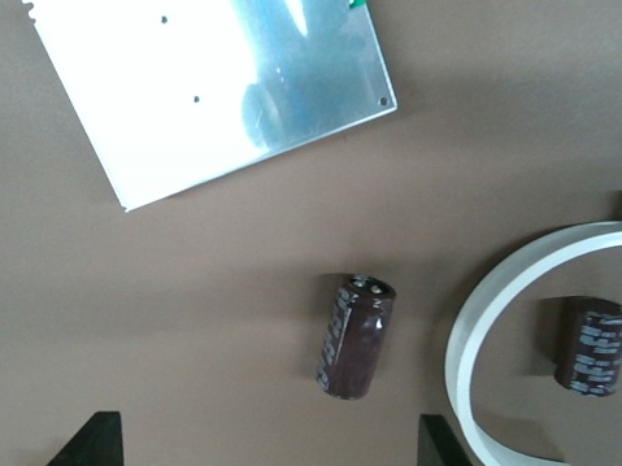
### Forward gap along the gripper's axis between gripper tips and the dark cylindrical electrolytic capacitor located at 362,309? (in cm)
~9.2 cm.

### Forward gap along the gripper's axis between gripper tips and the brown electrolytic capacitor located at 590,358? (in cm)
~9.5 cm.

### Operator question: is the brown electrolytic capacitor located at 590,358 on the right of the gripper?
Yes.

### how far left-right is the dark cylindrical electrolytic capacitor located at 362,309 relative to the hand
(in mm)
41 mm to the right.

